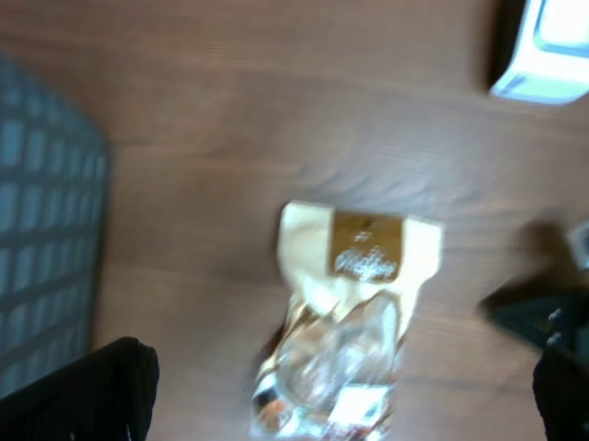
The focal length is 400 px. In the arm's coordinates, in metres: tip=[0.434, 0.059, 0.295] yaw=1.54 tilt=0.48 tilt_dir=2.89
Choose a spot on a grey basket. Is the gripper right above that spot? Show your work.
Grey basket: pixel (26, 152)
Going straight down, the gripper lands at: (305, 258)
Offset right in the picture ≈ -0.171 m
Offset up in the picture ≈ 0.074 m
Picture right, in the arm's axes = (cos(yaw), sin(yaw)) = (cos(1.54), sin(1.54)) = (0.031, 1.000)
Picture up, in the arm's axes = (-sin(yaw), cos(yaw)) = (-1.000, 0.031)
Move = offset right × picture right + offset up × picture up = -0.171 × (0.031, 1.000) + 0.074 × (-1.000, 0.031) = (-0.079, -0.169) m
Target = tip + move = (0.434, 0.059) + (-0.079, -0.169) = (0.355, -0.110) m
Distance to move = √((-0.079)² + (-0.169)²) = 0.187 m
Lined up (within 0.02 m)? 0.187 ≥ 0.02, so no
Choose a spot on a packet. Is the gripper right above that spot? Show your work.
Packet: pixel (358, 259)
Going straight down, the gripper lands at: (305, 258)
Offset right in the picture ≈ 0.050 m
Offset up in the picture ≈ 0.001 m
Picture right, in the arm's axes = (cos(yaw), sin(yaw)) = (cos(1.54), sin(1.54)) = (0.031, 1.000)
Picture up, in the arm's axes = (-sin(yaw), cos(yaw)) = (-1.000, 0.031)
Move = offset right × picture right + offset up × picture up = 0.050 × (0.031, 1.000) + 0.001 × (-1.000, 0.031) = (0.001, 0.050) m
Target = tip + move = (0.434, 0.059) + (0.001, 0.050) = (0.435, 0.109) m
Distance to move = √(0.001² + 0.050²) = 0.050 m
Lined up (within 0.02 m)? 0.050 ≥ 0.02, so no
